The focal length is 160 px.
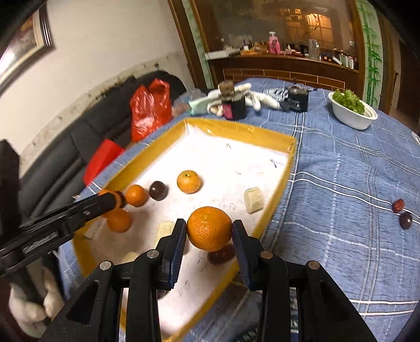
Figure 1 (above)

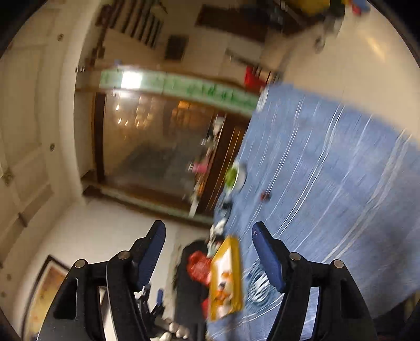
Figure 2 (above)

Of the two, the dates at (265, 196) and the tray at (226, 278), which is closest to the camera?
the dates
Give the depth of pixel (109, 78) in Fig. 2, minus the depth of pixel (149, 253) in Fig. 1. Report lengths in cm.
111.0 cm
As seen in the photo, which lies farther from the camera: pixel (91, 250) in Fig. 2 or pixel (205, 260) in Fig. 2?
pixel (91, 250) in Fig. 2
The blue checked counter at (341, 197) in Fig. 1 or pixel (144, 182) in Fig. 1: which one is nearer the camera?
the blue checked counter at (341, 197) in Fig. 1
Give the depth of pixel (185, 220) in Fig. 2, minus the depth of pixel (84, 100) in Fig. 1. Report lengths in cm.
125.1 cm
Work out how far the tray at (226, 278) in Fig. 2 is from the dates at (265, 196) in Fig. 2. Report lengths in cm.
roughly 36.8 cm
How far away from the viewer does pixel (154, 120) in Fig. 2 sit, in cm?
roughly 151.8 cm
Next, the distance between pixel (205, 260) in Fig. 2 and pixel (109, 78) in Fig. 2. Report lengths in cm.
roughly 198.1 cm
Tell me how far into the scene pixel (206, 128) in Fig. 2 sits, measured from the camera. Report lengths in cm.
roughly 155.8 cm
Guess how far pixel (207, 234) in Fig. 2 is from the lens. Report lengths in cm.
roughly 222.9 cm
